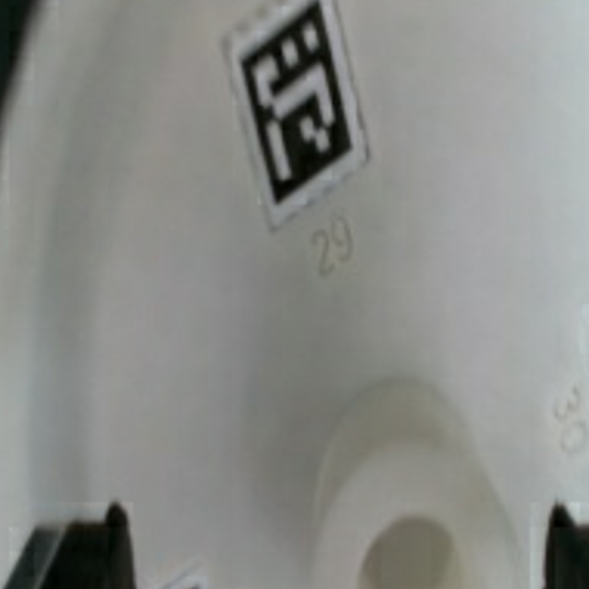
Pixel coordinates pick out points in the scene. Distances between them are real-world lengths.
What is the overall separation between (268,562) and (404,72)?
0.077 metres

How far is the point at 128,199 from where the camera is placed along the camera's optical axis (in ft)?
0.387

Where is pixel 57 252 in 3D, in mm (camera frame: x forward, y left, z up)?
(119, 56, 6)

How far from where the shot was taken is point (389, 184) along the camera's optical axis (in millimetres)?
114

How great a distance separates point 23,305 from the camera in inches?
4.71

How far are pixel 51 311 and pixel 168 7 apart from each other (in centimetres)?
5.1

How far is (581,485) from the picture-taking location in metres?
0.118

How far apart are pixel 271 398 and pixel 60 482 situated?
0.057m

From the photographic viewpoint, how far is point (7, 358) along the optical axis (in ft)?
0.396

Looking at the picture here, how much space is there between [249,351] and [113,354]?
0.035 m

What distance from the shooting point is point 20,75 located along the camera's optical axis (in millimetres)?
107

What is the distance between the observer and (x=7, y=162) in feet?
0.362

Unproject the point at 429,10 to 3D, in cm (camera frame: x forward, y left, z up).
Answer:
(10.8, -3.0, 3.5)

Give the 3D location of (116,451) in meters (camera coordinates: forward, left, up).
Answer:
(0.129, 0.046, -0.023)

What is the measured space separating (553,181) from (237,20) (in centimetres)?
7.5

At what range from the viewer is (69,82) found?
11.0 centimetres

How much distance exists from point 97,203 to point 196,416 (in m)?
0.037

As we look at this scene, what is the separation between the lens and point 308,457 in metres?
0.124
